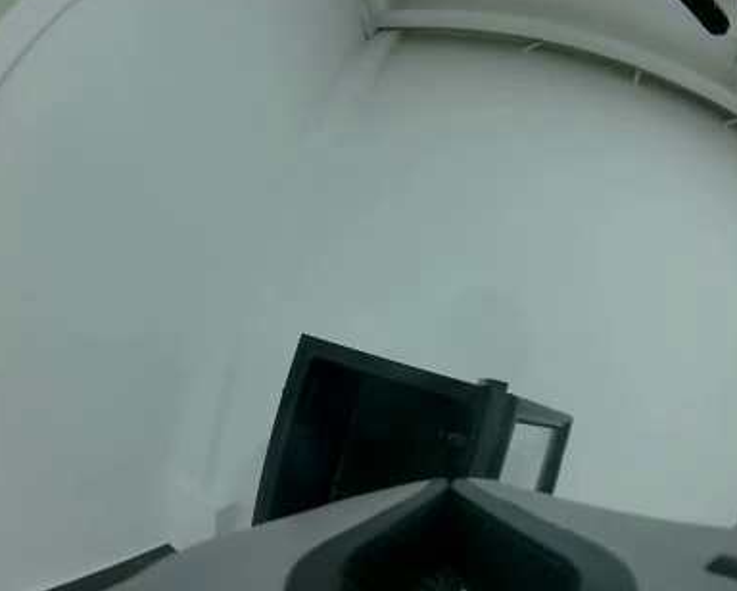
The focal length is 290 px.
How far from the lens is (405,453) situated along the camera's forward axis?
0.692 m

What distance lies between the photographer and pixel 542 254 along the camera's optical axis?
830mm

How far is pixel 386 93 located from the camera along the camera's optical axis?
1258mm

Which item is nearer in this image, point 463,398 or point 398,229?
point 463,398

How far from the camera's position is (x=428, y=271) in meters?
0.928

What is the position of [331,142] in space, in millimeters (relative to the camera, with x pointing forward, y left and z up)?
(1216, 175, 641)

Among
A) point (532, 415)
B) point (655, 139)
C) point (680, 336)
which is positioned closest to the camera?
point (532, 415)

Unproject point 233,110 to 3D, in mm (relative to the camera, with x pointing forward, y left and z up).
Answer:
(911, 467, 613)

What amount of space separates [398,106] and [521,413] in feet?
4.336

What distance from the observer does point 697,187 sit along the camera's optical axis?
0.708 meters

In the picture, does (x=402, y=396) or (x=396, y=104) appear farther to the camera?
(x=396, y=104)

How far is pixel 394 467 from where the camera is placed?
0.691 metres

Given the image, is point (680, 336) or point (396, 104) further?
point (396, 104)

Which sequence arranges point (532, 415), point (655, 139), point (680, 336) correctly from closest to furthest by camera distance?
1. point (532, 415)
2. point (680, 336)
3. point (655, 139)

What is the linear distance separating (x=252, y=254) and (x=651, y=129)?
1769 mm

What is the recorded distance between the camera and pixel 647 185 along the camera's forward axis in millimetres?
779

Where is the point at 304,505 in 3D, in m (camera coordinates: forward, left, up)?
(0.594, 0.178, -0.486)

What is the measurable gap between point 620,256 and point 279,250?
3.946ft

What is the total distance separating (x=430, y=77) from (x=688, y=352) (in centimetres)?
156.9

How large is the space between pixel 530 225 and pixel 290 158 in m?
0.986

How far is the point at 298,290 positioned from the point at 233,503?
0.788 m

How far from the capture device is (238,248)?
3.623ft

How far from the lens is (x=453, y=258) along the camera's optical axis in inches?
36.11
